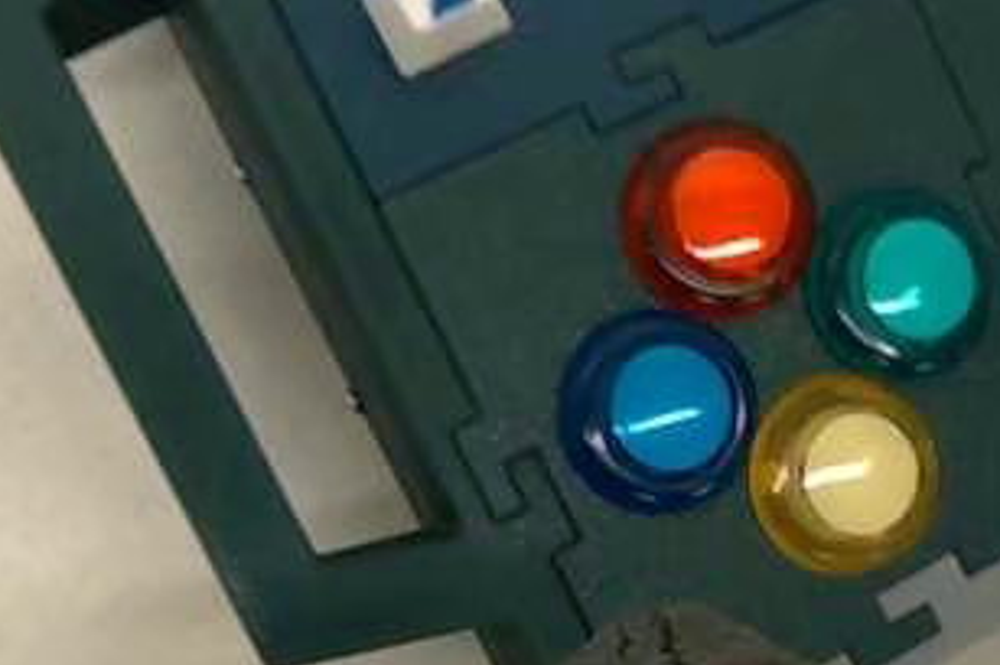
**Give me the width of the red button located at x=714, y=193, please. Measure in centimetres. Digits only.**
3.0

